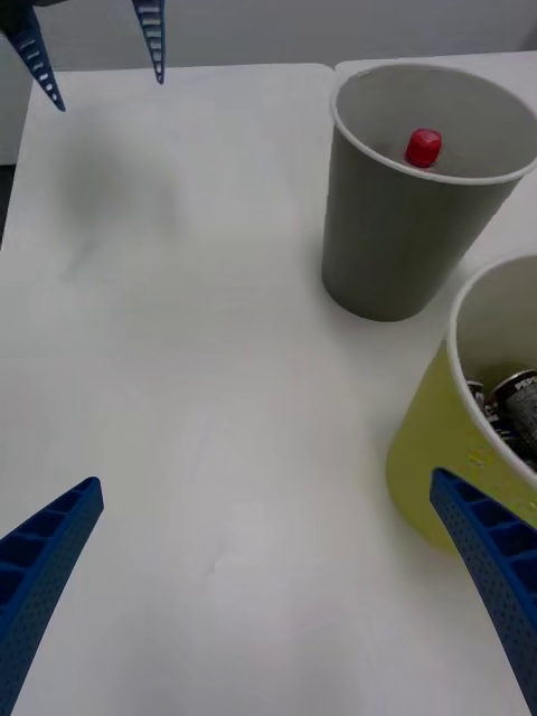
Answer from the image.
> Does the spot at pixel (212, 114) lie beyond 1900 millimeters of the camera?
No.
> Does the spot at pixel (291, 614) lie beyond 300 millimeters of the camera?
Yes.
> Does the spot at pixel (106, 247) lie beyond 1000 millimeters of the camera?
No.
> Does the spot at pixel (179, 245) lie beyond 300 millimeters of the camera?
Yes.
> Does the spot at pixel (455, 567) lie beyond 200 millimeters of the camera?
Yes.
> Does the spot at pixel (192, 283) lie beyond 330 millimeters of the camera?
Yes.
